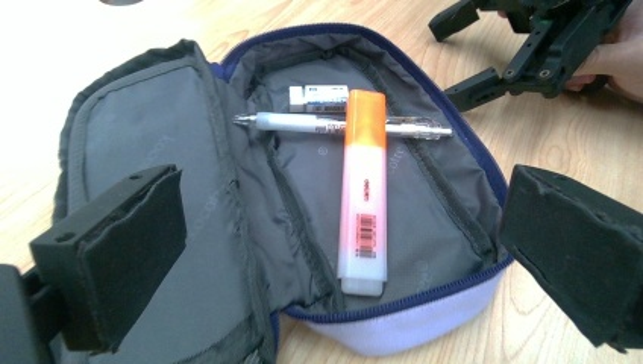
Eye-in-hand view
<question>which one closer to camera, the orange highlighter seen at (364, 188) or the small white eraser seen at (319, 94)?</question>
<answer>It's the orange highlighter.</answer>
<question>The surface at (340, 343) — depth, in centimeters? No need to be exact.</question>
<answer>The camera is 17 centimeters from the surface at (340, 343).</answer>
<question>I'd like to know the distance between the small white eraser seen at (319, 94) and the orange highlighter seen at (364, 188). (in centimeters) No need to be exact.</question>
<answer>I get 9 centimeters.</answer>
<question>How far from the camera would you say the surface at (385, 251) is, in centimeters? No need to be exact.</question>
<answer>Roughly 17 centimeters.</answer>
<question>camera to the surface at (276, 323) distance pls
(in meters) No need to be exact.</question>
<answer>Estimated at 0.14 meters.</answer>
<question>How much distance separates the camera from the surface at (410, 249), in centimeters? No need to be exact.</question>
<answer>19 centimeters.</answer>
